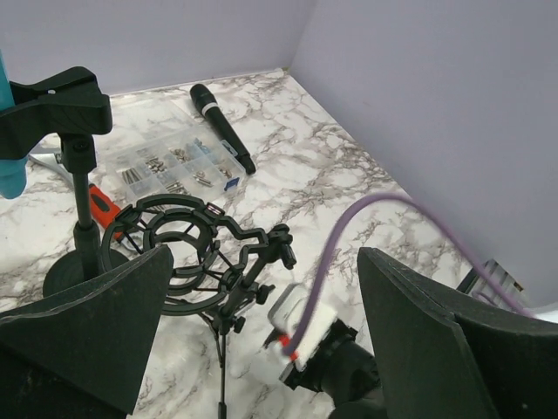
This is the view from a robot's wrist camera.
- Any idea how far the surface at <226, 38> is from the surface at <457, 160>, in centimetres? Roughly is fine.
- 59 cm.
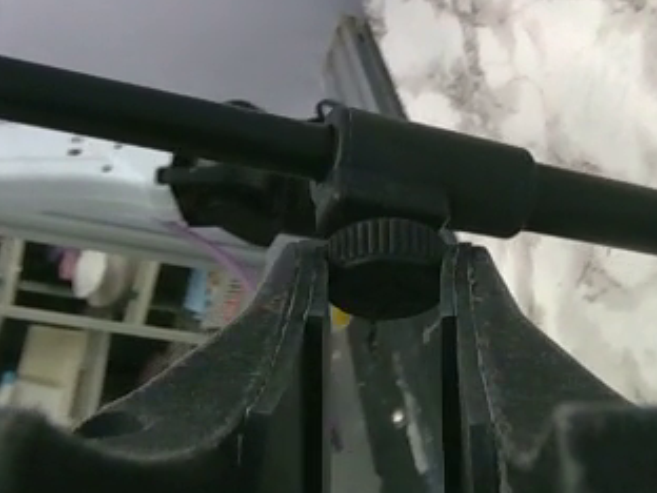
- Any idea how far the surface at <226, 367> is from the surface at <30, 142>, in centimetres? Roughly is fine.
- 53 cm.
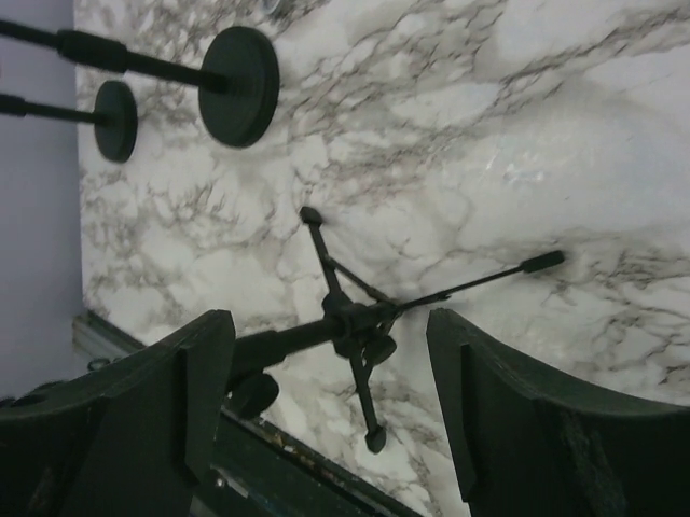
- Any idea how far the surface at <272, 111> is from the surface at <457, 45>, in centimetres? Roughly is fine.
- 18 cm.
